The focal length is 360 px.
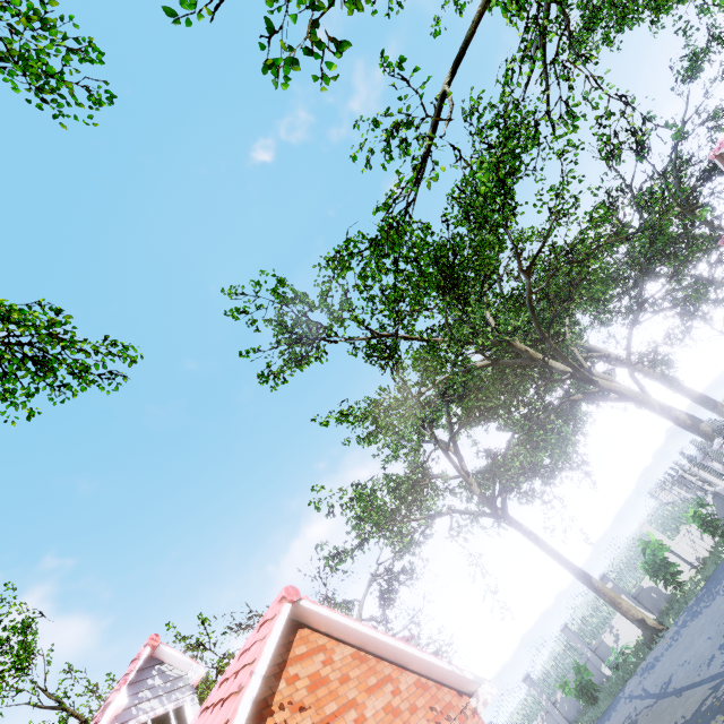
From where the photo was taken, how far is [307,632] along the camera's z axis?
5.70 metres

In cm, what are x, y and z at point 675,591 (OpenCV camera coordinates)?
(1324, 966, 1527)

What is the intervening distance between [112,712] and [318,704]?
22.8ft

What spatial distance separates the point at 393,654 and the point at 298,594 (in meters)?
2.05

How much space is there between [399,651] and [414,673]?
21.3 inches

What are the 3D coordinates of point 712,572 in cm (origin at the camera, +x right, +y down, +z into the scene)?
(1401, 844, 1448)

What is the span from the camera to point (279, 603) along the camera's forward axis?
18.4ft

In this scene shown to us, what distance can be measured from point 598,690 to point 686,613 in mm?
5118

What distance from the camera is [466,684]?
6555 mm

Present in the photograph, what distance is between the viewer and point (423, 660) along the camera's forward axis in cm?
630

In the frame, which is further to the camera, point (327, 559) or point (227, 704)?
point (327, 559)

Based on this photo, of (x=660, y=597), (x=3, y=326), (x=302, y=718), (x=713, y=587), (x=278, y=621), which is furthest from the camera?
(x=660, y=597)

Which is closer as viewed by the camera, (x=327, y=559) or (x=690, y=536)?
(x=327, y=559)

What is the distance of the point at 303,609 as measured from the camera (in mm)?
5754

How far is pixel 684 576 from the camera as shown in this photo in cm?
1666

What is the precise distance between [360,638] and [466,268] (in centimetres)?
1581

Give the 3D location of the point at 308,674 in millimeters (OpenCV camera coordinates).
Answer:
(-754, 4388, 5078)

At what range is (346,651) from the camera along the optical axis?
19.2ft

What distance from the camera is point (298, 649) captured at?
5336 mm

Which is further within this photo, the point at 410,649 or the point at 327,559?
the point at 327,559

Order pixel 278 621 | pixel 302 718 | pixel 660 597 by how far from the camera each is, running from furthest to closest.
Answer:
pixel 660 597 > pixel 278 621 > pixel 302 718

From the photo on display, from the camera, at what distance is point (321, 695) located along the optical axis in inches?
194

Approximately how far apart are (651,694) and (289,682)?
46.2 feet
